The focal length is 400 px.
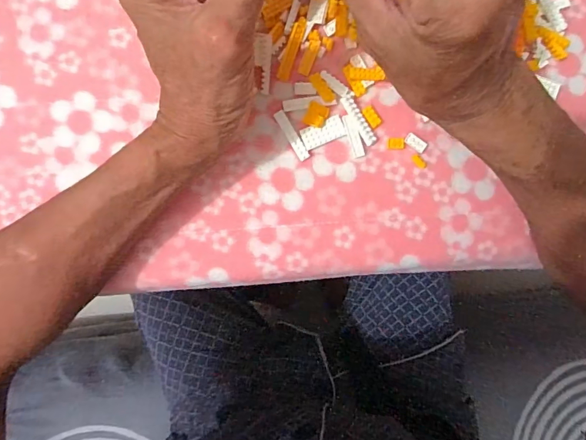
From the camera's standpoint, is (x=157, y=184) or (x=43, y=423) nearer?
(x=157, y=184)

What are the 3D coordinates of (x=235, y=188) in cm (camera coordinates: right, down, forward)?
(-4.3, -2.3, 29.8)

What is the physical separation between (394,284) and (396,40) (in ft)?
1.311

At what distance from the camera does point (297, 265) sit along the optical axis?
30.2cm

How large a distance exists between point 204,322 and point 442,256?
340mm

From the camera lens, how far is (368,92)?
299mm

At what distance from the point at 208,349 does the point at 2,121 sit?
350 mm

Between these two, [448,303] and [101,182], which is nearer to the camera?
[101,182]

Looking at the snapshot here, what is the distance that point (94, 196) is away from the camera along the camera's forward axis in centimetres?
23.1

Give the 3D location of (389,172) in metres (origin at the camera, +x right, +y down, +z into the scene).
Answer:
(0.074, -0.036, 0.303)

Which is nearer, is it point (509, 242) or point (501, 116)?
point (501, 116)

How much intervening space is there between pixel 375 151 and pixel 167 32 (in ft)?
0.549

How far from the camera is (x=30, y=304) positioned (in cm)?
24.2

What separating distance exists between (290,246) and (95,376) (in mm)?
516

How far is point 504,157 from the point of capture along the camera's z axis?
0.238 m

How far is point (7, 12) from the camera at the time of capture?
29.2 centimetres

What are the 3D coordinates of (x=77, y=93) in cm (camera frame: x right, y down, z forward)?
(-15.9, -9.3, 29.5)

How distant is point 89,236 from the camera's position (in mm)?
241

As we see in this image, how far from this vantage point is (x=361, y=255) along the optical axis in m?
0.304

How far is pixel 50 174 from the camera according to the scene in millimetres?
295

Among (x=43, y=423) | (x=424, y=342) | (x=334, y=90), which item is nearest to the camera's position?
(x=334, y=90)

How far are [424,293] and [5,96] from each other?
0.489m

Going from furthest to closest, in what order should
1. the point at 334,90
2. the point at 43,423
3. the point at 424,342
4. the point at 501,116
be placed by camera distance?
the point at 43,423, the point at 424,342, the point at 334,90, the point at 501,116
